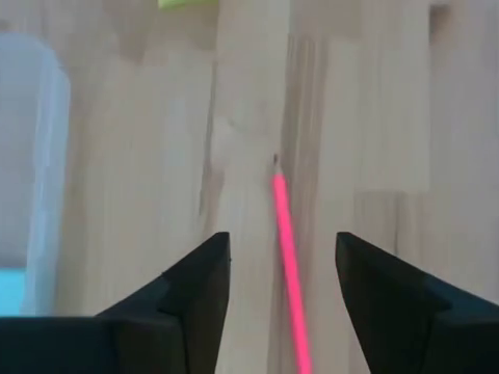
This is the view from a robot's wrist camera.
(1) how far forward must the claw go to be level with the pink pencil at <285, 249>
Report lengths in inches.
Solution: Around 3.0 in forward.
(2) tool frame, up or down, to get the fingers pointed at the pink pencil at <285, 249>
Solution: The gripper should go down.
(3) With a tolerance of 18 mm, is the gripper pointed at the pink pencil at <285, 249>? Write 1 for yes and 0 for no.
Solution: 0
